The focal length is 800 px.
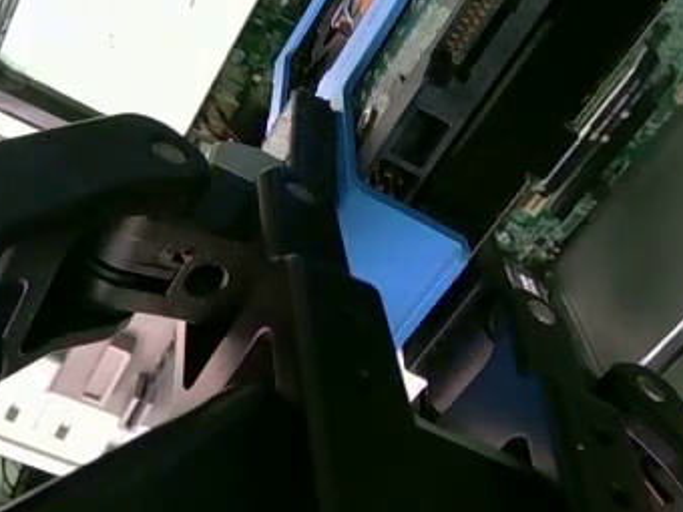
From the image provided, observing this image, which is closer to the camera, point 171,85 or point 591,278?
point 171,85

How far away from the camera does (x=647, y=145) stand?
0.48 meters

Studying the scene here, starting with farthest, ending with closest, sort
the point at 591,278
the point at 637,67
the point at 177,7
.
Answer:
the point at 591,278 > the point at 637,67 > the point at 177,7

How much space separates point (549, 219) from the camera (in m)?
0.50

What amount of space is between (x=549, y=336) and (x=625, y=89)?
29.6 cm

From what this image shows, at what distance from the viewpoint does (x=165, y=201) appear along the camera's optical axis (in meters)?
0.10

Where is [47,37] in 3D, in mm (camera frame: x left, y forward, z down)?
(110, 290, -82)

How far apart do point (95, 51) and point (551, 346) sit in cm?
23.2

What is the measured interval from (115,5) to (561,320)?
0.22m

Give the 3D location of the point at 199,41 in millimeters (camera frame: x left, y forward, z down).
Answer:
(53, 294, -80)

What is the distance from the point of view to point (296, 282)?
0.09 meters

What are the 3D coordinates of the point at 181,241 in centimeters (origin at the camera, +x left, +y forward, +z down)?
(2.1, 10.4, -0.2)

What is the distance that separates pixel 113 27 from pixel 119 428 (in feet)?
1.31

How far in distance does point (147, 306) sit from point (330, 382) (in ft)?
0.12

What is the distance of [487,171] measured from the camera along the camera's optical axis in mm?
132

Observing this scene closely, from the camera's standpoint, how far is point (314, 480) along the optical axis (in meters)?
0.07

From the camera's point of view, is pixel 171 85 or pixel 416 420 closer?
pixel 416 420

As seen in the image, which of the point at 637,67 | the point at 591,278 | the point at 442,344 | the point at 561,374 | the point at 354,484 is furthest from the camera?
the point at 591,278

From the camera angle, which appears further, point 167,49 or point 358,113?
point 167,49

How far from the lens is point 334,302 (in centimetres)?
9.2

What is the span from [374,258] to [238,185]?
0.087 feet

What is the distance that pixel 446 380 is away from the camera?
0.13 meters

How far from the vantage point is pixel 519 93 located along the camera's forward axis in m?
0.13
